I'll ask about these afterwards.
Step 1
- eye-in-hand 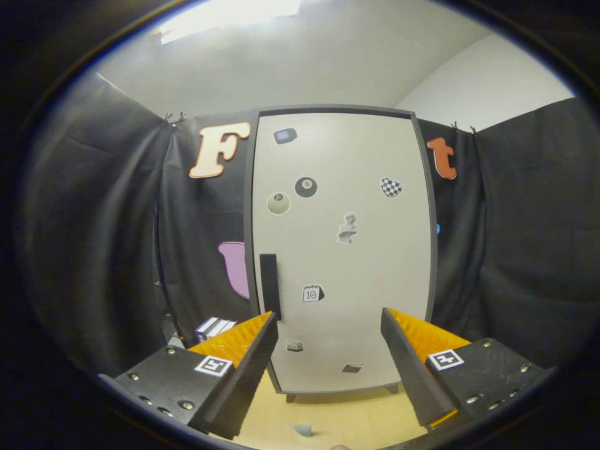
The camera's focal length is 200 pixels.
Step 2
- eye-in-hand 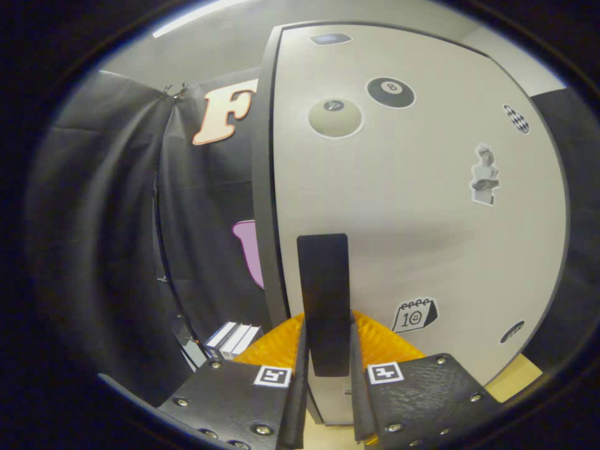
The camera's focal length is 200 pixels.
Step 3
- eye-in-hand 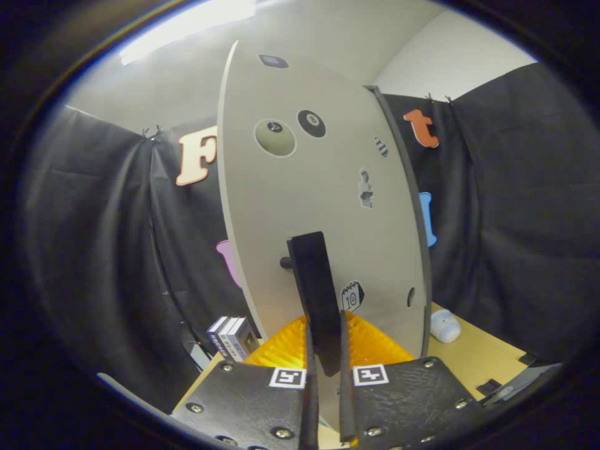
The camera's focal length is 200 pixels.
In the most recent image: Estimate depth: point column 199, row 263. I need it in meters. It's 0.315 m away.
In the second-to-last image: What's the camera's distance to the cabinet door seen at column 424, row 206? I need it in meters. That's 0.132 m.
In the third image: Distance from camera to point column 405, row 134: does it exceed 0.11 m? Yes
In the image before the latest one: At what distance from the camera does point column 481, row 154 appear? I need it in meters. Approximately 0.116 m.
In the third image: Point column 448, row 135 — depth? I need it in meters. About 0.254 m.
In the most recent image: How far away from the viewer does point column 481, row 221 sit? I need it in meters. About 0.247 m from the camera.
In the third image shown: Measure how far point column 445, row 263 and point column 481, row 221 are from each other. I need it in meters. Just about 0.113 m.
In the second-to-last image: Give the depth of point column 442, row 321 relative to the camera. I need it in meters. 0.133 m or so.
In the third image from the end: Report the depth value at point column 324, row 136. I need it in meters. That's 0.396 m.
